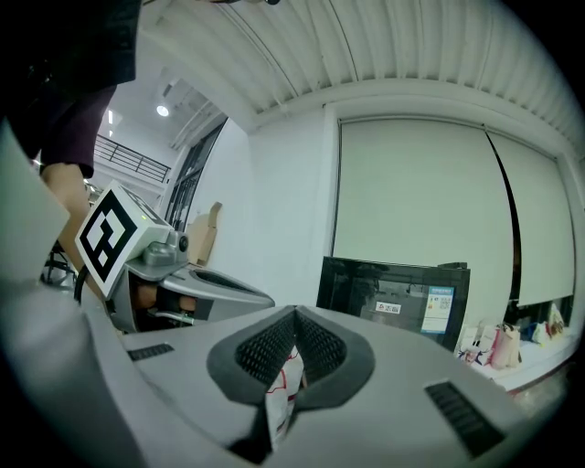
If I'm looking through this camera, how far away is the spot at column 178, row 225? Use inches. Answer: about 113.0 in
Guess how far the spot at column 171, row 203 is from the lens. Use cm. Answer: about 357.4 cm
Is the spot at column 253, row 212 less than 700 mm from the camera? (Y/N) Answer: N
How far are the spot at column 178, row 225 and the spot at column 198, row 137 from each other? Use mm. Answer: about 3268 mm
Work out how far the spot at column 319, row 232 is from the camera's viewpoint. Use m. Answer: about 0.942 m
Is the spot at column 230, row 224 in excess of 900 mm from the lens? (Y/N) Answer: Y
